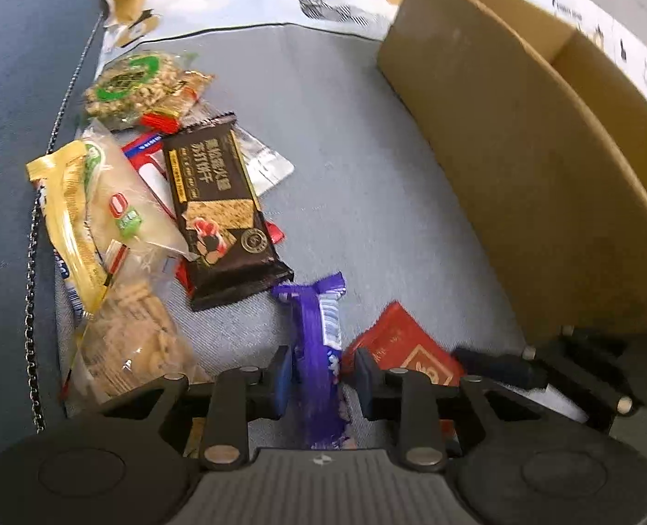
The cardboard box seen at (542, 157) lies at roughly 17.0cm from the camera.
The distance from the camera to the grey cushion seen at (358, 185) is 23.6cm.
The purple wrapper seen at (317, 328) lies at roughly 15.6cm from the camera.
